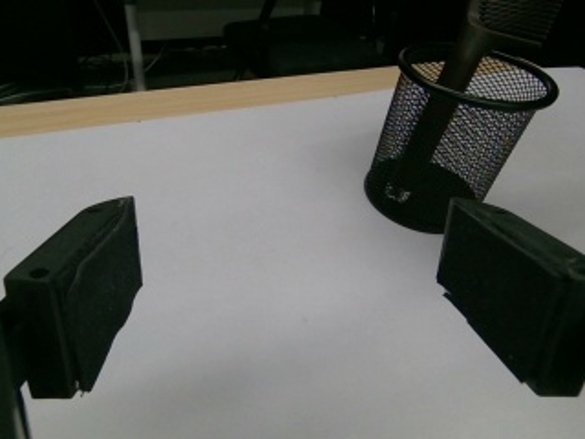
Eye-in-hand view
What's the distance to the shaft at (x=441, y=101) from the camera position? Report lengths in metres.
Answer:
0.222
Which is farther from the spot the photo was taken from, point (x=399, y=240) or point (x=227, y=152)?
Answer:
point (x=227, y=152)
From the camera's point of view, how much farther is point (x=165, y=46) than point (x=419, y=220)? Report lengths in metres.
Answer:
1.573
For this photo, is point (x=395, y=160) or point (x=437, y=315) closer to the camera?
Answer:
point (x=437, y=315)
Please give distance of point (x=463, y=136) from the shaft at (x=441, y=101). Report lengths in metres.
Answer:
0.024
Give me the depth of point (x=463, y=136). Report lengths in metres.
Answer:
0.230
